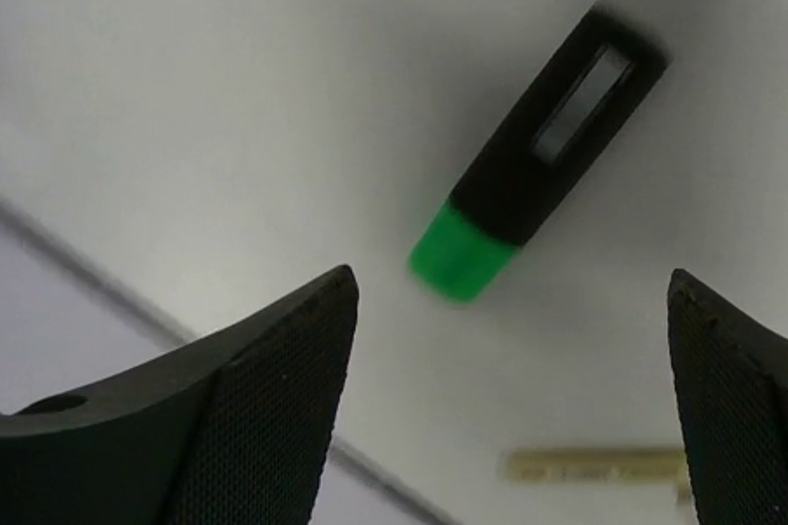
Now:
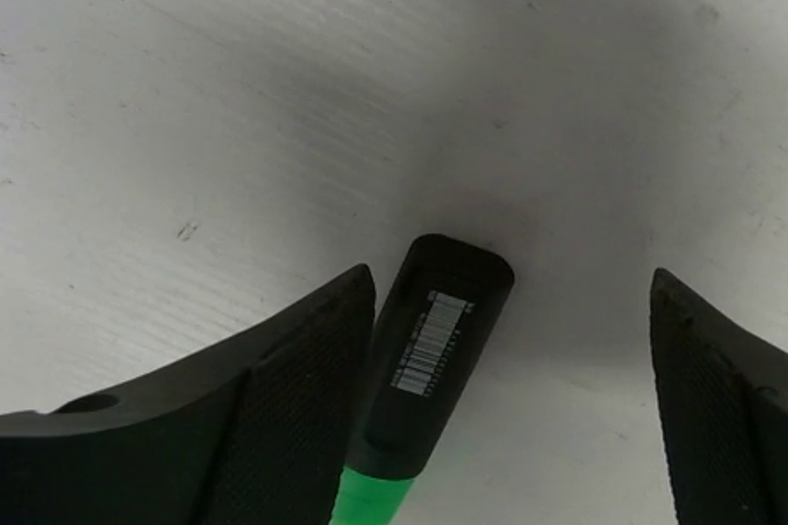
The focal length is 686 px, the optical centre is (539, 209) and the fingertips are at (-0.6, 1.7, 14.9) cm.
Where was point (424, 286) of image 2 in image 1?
[592, 45]
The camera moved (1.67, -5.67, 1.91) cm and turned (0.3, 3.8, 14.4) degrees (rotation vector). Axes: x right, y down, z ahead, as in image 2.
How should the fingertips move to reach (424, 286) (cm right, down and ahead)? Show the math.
In image 1: (592, 45)
Lens distortion: small
With the camera's turn undone = (592, 45) rotated by (-0.3, -3.8, -14.4) degrees = (505, 47)
Disparity in y = 47 - 286 = -239 px
Pixels from centre = 47 - 209 = -162 px
Depth = (focal length · move down - pixels from centre · move ahead) / disparity = (686 · (-5.67) - (-162) · 1.91) / (-239) = (-3889.62 - (-309.42)) / (-239) = -3580.2 / (-239) = 15.0 cm
Right of the camera = (x - centre x) · depth / focal length = (424 - 539) · 15.0 / 686 = -2.5 cm
Down from the camera = (y - centre y) · depth / focal length = (286 - 209) · 15.0 / 686 = 1.7 cm
From the fingertips = (right, down, depth) - fingertips = (-2.5, 1.7, 15.0) - (-0.6, 1.7, 14.9) = (-1.9, 0.0, 0.1) cm
Between the fingers? yes
